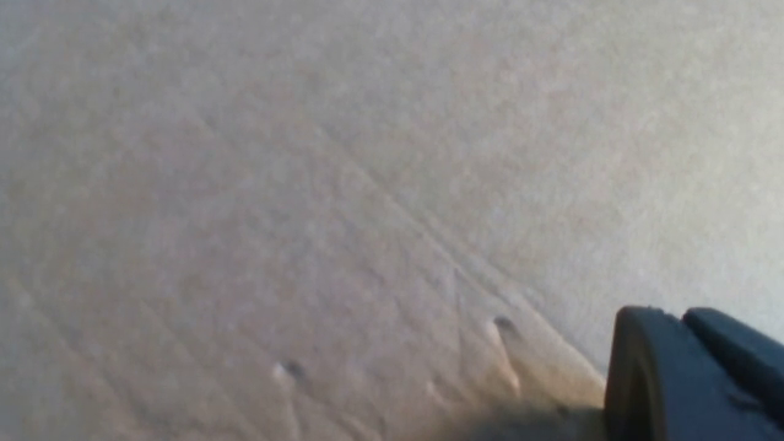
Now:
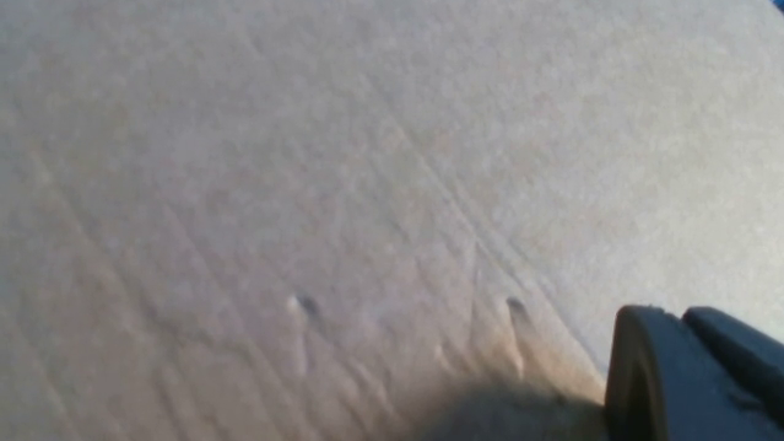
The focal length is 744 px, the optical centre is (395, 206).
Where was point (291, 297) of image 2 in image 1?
[276, 366]
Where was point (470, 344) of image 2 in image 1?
[462, 374]
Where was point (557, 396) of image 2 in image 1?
[558, 407]
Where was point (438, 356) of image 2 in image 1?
[431, 393]
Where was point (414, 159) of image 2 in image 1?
[380, 199]
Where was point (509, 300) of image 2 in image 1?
[497, 320]
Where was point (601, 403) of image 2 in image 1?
[602, 406]
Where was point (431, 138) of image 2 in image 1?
[395, 174]
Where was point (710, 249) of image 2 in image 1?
[703, 221]
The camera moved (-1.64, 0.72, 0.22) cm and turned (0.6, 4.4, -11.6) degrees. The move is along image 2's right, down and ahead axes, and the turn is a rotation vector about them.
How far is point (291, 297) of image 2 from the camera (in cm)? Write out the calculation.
Match in image 1: (276, 366)
Lens distortion: small
Corrected for the turn = (276, 366) rotated by (-0.6, -4.4, 11.6) degrees = (185, 343)
Disparity in x = 185 - 291 = -106 px
Pixels from centre = 185 - 395 = -210 px
Depth = (focal length * move right - pixels from centre * move ahead) / disparity = (744 * (-1.64) - (-210) * 0.22) / (-106) = (-1220.16 - (-46.2)) / (-106) = -1173.96 / (-106) = 11.1 cm
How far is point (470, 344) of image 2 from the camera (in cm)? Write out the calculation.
Match in image 1: (462, 374)
Lens distortion: small
Corrected for the turn = (462, 374) rotated by (-0.6, -4.4, 11.6) degrees = (369, 386)
Disparity in x = 369 - 470 = -101 px
Pixels from centre = 369 - 395 = -26 px
Depth = (focal length * move right - pixels from centre * move ahead) / disparity = (744 * (-1.64) - (-26) * 0.22) / (-101) = (-1220.16 - (-5.72)) / (-101) = -1214.44 / (-101) = 12.0 cm
